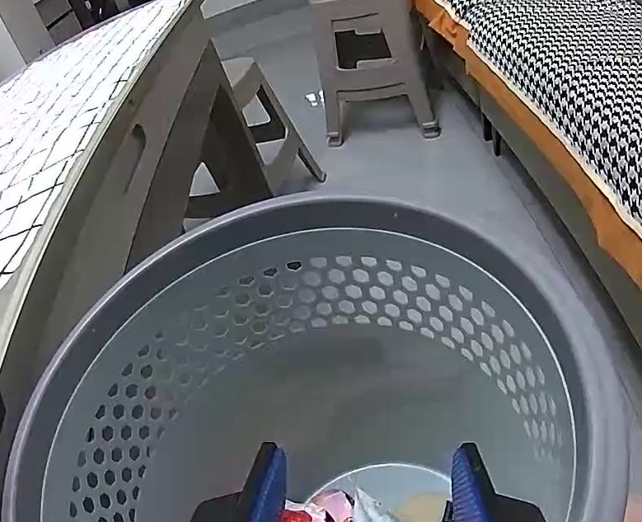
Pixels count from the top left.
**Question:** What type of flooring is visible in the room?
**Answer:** Smooth, light grey flooring

**Question:** how much behind the grey perforated plastic waste basket at (167, 359) is the spot at (431, 91)
No need to be exact.
**Answer:** Depth difference is 58 in.

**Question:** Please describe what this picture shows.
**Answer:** A gripper with dark blue-tipped fingers reaches into a large grey perforated container holding a few crumpled items, with stools, a table and a piece of furniture covered in black-and-white patterned fabric nearby.

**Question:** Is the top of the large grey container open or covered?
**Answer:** Open

**Question:** Distance of the spot at (167, 364) from the lens? No need to be exact.
**Answer:** It's about 11 in away.

**Question:** farther from camera: the spot at (21, 266) than the spot at (597, 304)? Return a boolean.
**Answer:** False

